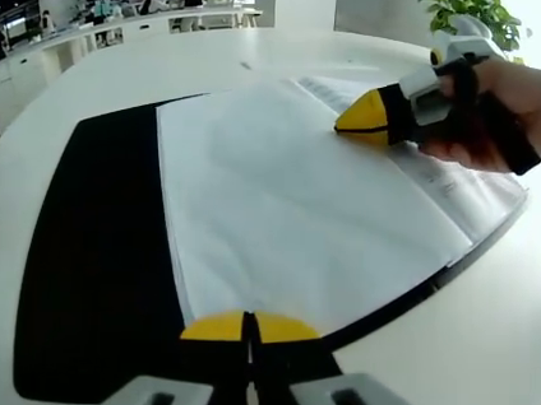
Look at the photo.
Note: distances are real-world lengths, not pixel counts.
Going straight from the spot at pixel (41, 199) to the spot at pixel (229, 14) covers 244.0 cm.
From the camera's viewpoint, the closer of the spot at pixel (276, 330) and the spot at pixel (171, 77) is the spot at pixel (276, 330).
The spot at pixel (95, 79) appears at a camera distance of 41.1 cm.
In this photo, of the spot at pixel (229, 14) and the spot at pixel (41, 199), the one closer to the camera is the spot at pixel (41, 199).
